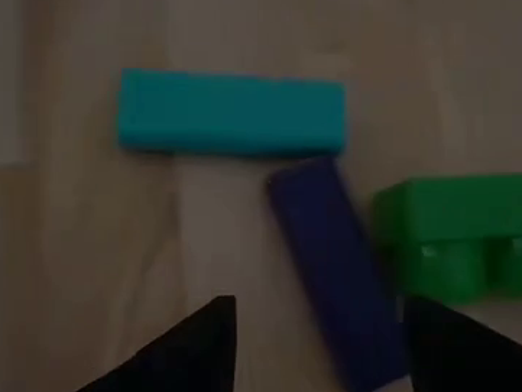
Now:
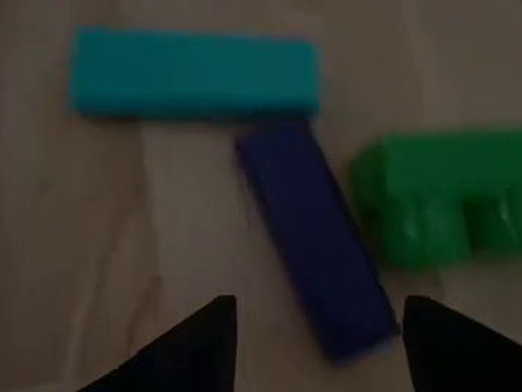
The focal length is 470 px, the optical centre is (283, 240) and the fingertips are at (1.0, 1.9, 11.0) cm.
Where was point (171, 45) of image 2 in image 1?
[209, 86]
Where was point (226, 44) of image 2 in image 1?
[260, 86]
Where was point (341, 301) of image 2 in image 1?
[362, 334]
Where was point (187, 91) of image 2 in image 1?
[222, 130]
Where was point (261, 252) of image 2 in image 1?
[287, 282]
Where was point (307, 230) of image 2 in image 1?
[331, 265]
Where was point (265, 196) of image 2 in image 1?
[292, 231]
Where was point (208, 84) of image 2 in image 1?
[243, 124]
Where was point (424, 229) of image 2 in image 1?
[444, 267]
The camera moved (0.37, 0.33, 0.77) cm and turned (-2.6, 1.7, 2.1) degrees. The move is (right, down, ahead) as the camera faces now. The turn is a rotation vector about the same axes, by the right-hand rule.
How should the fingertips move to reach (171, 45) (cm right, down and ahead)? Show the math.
Match in image 1: (209, 86)
Lens distortion: small
Corrected for the turn = (209, 86) rotated by (2.6, -1.7, -2.1) degrees = (187, 64)
Disparity in y = 64 - 45 = 19 px
Pixels from centre = 64 - 240 = -176 px
Depth = (focal length * move down - pixels from centre * move ahead) / disparity = (470 * 0.33 - (-176) * 0.77) / 19 = (155.1 - (-135.52)) / 19 = 290.62 / 19 = 15.3 cm
Right of the camera = (x - centre x) * depth / focal length = (171 - 283) * 15.3 / 470 = -3.6 cm
Down from the camera = (y - centre y) * depth / focal length = (45 - 240) * 15.3 / 470 = -6.3 cm
Offset = (right, down, depth) - fingertips = (-3.6, -6.3, 15.3) - (1.0, 1.9, 11.0) = (-4.6, -8.2, 4.3) cm
Would the fingertips close on that exact spot? no
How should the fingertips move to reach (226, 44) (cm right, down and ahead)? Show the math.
Match in image 1: (260, 86)
Lens distortion: small
Corrected for the turn = (260, 86) rotated by (2.6, -1.7, -2.1) degrees = (239, 63)
Disparity in y = 63 - 44 = 19 px
Pixels from centre = 63 - 240 = -177 px
Depth = (focal length * move down - pixels from centre * move ahead) / disparity = (470 * 0.33 - (-177) * 0.77) / 19 = (155.1 - (-136.29)) / 19 = 291.39 / 19 = 15.3 cm
Right of the camera = (x - centre x) * depth / focal length = (226 - 283) * 15.3 / 470 = -1.9 cm
Down from the camera = (y - centre y) * depth / focal length = (44 - 240) * 15.3 / 470 = -6.4 cm
Offset = (right, down, depth) - fingertips = (-1.9, -6.4, 15.3) - (1.0, 1.9, 11.0) = (-2.9, -8.3, 4.3) cm
Would the fingertips close on that exact spot? no
